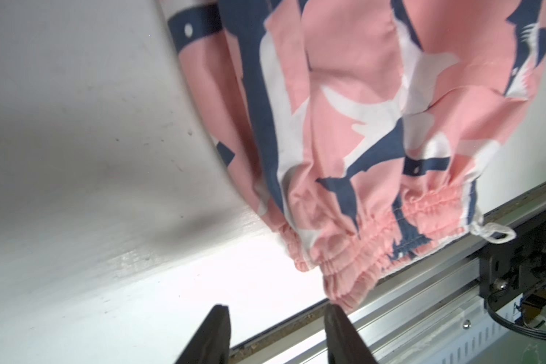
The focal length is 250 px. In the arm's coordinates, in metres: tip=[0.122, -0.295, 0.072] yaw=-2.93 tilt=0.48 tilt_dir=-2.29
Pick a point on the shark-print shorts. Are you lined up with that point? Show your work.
Shark-print shorts: pixel (349, 95)
Where the gripper would land: (242, 246)
Offset right in the image ≈ 0.049 m
Offset up in the image ≈ 0.082 m
Image right, in the arm's axes = (cos(yaw), sin(yaw)) = (cos(-2.93), sin(-2.93)) = (-0.978, -0.210)
Image up, in the arm's axes = (-sin(yaw), cos(yaw)) = (0.210, -0.978)
Move = offset right * image right + offset up * image up = 0.049 * (-0.978, -0.210) + 0.082 * (0.210, -0.978) = (-0.031, -0.090) m
Goal = tip + move = (0.122, -0.295) + (-0.031, -0.090) = (0.091, -0.385) m
Distance to move = sqrt((-0.031)^2 + (-0.090)^2) = 0.095 m
Lined up (within 0.02 m)? 0.095 >= 0.02, so no
